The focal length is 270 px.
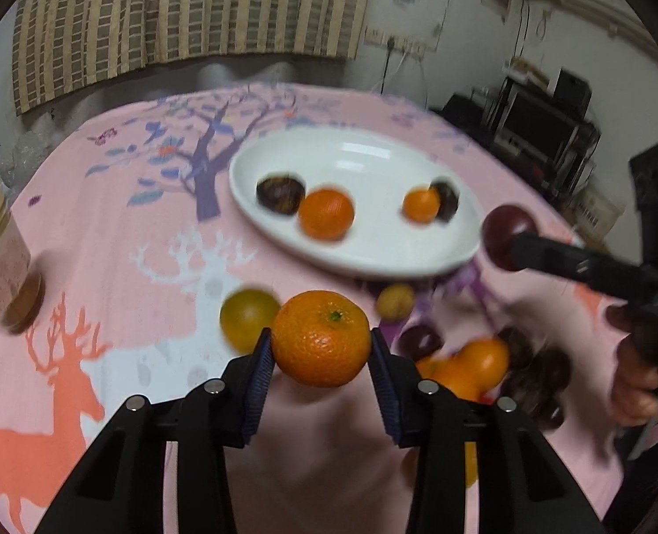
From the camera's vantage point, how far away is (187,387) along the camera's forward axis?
127 mm

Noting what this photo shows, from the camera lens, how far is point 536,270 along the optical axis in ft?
0.351

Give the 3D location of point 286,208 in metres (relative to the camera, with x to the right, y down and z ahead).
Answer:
(-0.036, -0.049, 0.222)

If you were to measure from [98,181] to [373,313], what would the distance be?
0.353m

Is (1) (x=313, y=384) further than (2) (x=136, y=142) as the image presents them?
No

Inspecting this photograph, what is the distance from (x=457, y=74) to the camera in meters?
1.091

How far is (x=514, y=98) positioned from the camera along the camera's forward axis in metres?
1.058

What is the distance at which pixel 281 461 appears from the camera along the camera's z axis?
0.111 meters

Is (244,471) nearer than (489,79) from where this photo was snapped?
Yes

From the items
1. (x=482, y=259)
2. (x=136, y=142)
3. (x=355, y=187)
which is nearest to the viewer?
(x=482, y=259)

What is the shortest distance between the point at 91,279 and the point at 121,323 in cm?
5.7

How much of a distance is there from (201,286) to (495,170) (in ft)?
1.707

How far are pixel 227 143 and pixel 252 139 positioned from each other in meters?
0.037

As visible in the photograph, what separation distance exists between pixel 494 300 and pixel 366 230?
0.136 metres

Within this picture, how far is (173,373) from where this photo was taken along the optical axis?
131mm

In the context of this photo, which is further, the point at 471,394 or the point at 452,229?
the point at 452,229

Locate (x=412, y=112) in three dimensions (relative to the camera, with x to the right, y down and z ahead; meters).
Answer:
(0.225, -0.412, 0.615)

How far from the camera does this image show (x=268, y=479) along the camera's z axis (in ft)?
0.338

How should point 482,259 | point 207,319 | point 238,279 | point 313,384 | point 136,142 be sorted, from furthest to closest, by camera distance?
point 136,142
point 482,259
point 238,279
point 207,319
point 313,384

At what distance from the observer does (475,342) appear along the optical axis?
14.9 cm

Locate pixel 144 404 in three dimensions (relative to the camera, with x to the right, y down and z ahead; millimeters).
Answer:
(-56, 42, 61)

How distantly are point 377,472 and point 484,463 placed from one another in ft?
0.269

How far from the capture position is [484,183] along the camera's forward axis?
37.9cm
